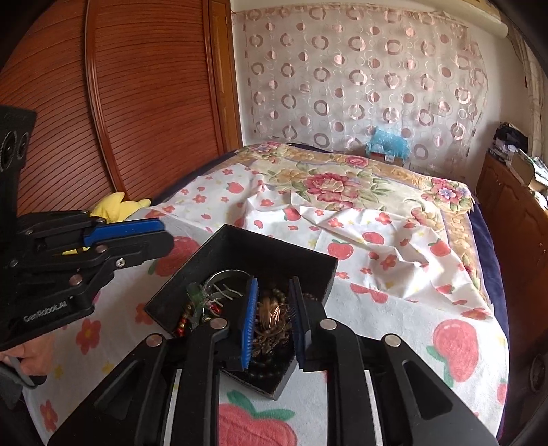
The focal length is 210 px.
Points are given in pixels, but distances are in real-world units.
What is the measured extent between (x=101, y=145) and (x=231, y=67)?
1.684m

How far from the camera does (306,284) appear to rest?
198 mm

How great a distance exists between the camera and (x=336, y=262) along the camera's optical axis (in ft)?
0.578

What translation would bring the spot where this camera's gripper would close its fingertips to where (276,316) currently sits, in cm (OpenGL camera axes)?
(0.2, -3.6, -4.0)

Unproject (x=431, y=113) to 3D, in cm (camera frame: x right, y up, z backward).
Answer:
(130.1, 96.8, -116.5)

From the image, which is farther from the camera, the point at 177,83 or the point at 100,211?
the point at 177,83

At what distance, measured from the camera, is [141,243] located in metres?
0.109

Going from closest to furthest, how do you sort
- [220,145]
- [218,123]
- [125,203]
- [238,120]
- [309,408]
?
[309,408], [125,203], [218,123], [220,145], [238,120]

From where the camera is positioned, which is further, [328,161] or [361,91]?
[361,91]

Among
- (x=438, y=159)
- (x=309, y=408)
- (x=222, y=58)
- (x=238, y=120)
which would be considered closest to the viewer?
(x=309, y=408)

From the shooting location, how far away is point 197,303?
189 mm

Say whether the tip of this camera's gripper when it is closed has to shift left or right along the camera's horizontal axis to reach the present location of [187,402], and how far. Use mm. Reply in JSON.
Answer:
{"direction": "left", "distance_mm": 25}

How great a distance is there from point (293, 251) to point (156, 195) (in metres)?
0.948

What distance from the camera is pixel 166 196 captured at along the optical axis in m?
0.854

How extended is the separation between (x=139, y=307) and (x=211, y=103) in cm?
118.8

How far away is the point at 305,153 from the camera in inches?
48.57

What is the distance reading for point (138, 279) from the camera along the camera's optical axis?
24.5 centimetres

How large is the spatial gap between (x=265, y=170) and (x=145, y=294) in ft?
3.071

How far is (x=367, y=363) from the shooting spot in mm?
63

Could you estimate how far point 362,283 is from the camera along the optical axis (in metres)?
0.509

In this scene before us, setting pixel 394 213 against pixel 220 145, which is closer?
pixel 394 213

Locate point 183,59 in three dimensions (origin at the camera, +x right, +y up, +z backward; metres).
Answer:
(-0.456, 0.875, -0.736)

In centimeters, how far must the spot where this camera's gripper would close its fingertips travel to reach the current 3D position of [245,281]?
10.1

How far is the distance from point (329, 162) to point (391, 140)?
86.3 centimetres

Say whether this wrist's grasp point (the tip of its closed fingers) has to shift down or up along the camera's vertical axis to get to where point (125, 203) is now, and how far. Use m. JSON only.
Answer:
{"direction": "up", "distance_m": 0.129}

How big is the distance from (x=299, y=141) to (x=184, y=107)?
131.0 centimetres

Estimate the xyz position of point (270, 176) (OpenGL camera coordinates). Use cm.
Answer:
(-1.2, 27.8, -103.9)
